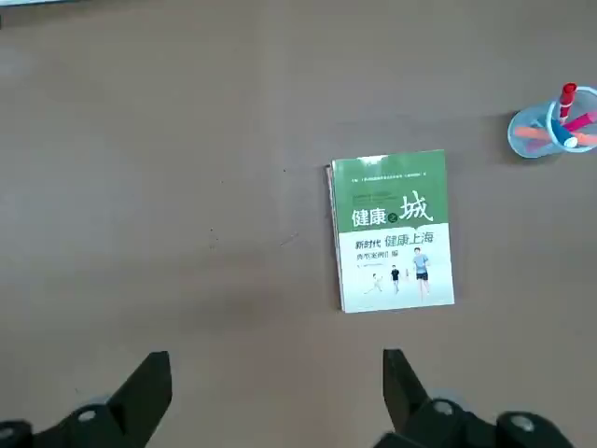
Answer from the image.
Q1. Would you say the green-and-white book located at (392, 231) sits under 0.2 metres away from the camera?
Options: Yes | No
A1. No

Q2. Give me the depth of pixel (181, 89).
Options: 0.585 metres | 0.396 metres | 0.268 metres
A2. 0.585 metres

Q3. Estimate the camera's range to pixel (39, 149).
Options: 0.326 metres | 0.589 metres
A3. 0.589 metres

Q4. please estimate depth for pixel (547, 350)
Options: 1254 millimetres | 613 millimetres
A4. 613 millimetres

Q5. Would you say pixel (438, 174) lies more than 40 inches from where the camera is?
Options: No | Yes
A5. No

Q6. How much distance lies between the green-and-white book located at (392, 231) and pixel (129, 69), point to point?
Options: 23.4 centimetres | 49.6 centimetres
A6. 49.6 centimetres

